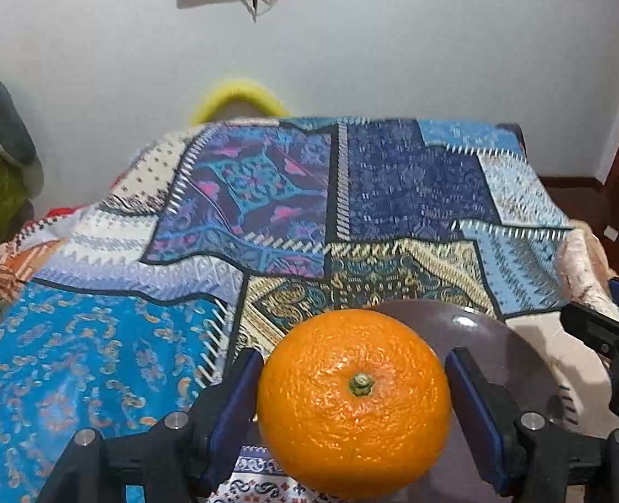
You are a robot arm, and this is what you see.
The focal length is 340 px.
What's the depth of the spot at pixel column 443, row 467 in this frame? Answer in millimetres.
170 millimetres.

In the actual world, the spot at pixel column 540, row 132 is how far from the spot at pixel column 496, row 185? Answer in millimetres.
1412 millimetres.

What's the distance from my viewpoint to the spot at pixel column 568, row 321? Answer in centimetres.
13.6 centimetres.

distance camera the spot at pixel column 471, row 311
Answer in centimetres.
26.6 centimetres.

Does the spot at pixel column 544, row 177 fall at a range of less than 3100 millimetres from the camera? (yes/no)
Yes.

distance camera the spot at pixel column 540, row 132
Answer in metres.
1.366 metres.

